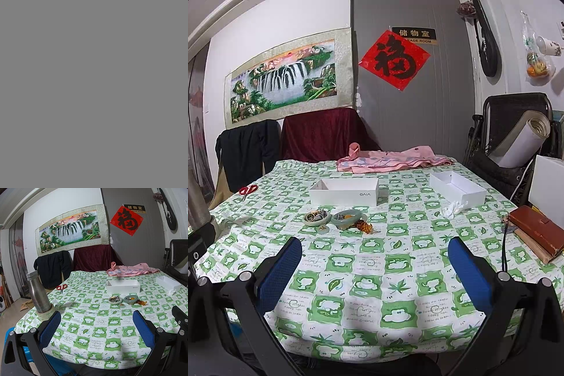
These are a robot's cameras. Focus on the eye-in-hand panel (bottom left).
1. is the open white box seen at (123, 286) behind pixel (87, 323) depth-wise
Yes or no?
Yes.
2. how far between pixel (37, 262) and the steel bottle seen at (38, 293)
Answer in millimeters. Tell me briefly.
Straight-line distance, pixel (37, 262) to the steel bottle seen at (38, 293): 1007 mm.
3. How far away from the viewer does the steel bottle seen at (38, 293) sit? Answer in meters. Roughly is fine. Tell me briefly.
The depth of the steel bottle seen at (38, 293) is 0.29 m.
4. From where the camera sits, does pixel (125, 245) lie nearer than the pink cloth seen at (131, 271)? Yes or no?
No.
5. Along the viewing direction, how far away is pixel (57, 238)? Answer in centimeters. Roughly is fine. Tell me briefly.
Pixel (57, 238) appears at a camera distance of 111 cm.
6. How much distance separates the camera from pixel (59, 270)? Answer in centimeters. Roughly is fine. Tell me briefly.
Looking through the camera, pixel (59, 270) is about 112 cm away.
